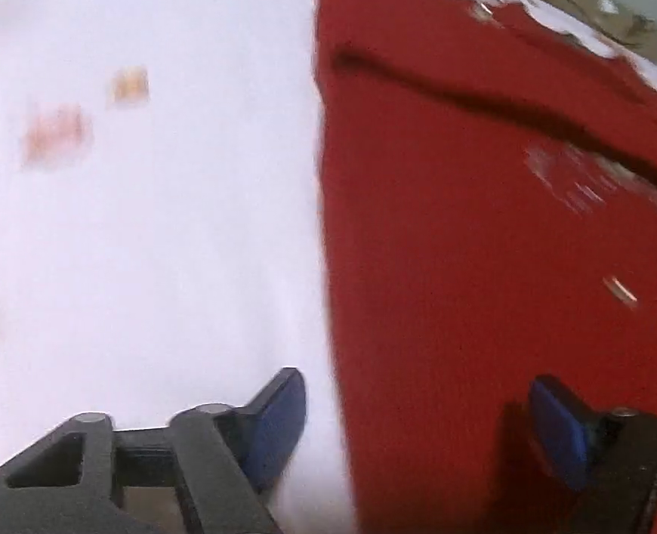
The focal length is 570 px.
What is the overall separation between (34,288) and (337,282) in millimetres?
91

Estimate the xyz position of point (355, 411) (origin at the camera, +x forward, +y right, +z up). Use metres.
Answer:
(0.152, 0.007, -0.039)

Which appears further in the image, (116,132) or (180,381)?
(116,132)

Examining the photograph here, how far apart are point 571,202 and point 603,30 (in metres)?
0.81

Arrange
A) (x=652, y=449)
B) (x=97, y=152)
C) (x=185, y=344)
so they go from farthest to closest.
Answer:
(x=97, y=152)
(x=185, y=344)
(x=652, y=449)

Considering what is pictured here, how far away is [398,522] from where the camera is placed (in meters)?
0.14

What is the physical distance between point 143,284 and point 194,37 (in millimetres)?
130

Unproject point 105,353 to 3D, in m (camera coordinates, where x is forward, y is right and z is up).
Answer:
(0.143, -0.060, -0.023)

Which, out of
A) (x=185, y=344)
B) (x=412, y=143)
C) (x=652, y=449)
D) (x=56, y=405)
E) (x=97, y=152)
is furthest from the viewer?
(x=412, y=143)

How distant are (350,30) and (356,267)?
0.16 meters

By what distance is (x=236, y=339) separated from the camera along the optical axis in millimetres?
159

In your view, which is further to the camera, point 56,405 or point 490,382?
point 490,382

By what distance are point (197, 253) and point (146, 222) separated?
0.064 ft

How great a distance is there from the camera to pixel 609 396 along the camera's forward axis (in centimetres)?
18.5

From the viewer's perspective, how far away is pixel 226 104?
21.6cm

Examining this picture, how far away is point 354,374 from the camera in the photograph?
0.520 ft

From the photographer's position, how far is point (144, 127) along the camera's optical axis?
19.5 cm

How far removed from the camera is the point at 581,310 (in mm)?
210

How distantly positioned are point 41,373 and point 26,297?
2.3cm

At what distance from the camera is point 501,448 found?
158 millimetres

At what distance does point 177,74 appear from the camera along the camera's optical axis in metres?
0.22

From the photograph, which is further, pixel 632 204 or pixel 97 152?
pixel 632 204

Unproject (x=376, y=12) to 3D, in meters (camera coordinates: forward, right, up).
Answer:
(0.311, 0.024, 0.149)
